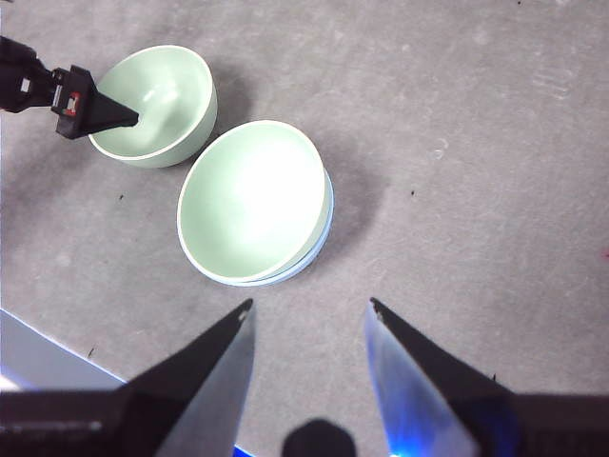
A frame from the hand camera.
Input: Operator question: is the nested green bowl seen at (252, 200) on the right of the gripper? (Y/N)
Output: N.
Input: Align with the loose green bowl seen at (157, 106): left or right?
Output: Left.
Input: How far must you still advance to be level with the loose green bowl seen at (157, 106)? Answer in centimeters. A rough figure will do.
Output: 38 cm.
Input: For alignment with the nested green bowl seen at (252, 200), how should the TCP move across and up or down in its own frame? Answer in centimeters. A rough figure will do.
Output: 6 cm to the left, 5 cm down.
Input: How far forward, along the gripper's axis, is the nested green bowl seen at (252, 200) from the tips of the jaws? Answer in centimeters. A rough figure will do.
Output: 28 cm.
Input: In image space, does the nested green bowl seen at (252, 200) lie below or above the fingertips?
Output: Above.
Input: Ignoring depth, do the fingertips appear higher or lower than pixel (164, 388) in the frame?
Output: Higher.
